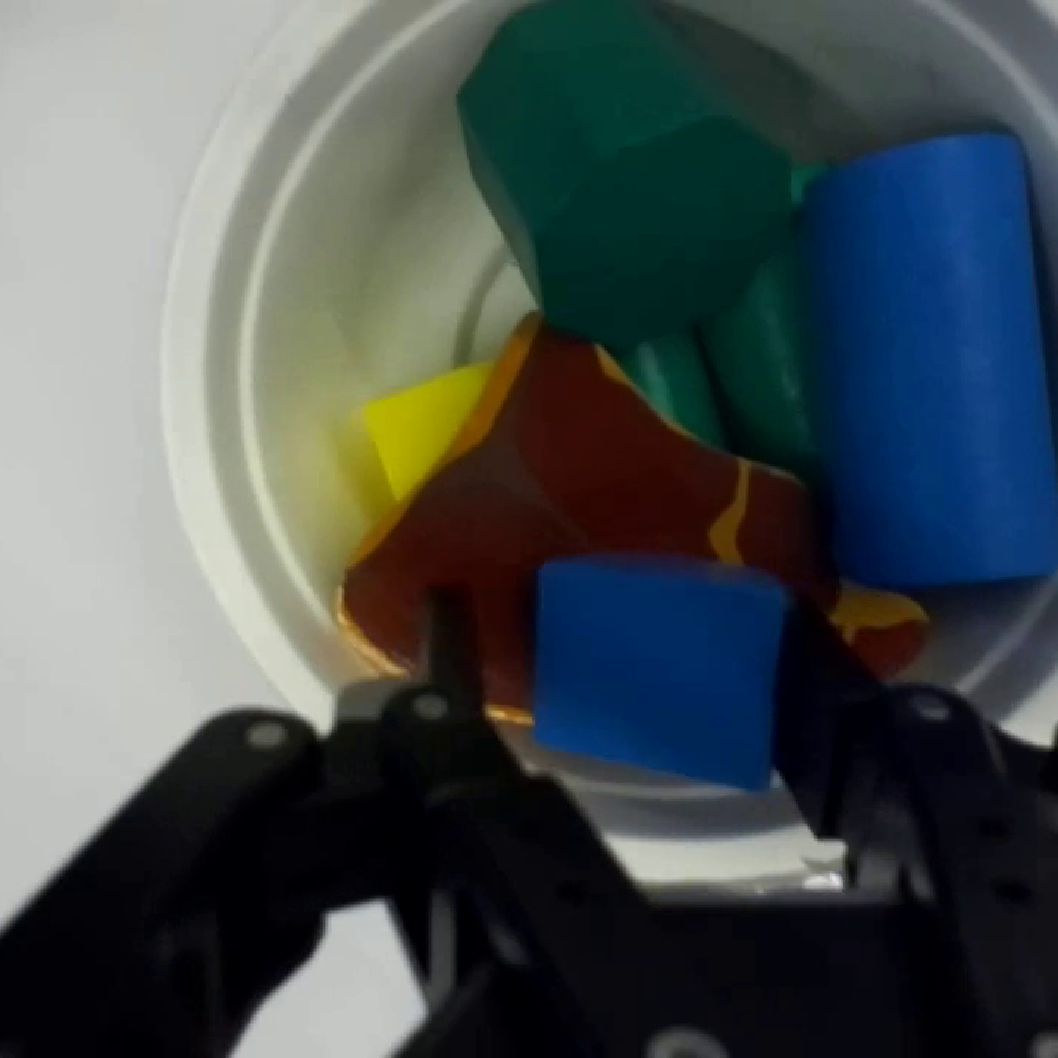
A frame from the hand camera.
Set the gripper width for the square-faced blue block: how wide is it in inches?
1.3 in
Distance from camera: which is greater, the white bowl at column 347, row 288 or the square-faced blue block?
the white bowl
